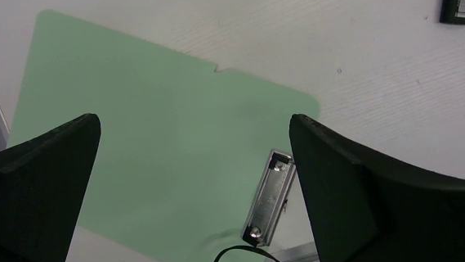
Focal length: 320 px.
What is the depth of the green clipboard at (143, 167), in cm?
35.0
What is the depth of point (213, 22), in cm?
31.2
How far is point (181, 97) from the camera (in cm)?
32.3
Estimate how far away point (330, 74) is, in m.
0.296
